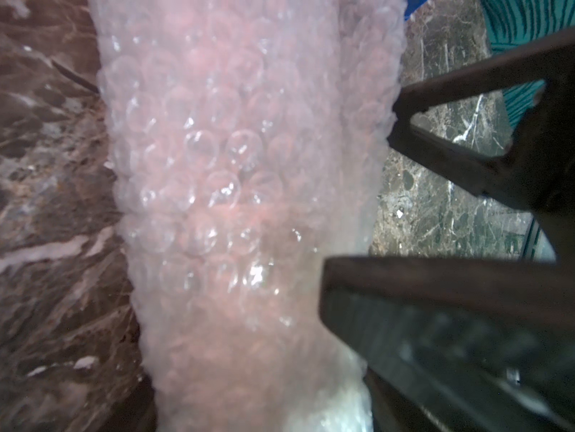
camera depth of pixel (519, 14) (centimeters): 36.6
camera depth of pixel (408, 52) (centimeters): 22.0
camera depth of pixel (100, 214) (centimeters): 8.3
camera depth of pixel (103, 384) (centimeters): 8.3
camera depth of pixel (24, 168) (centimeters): 7.2
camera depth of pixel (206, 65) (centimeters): 6.8
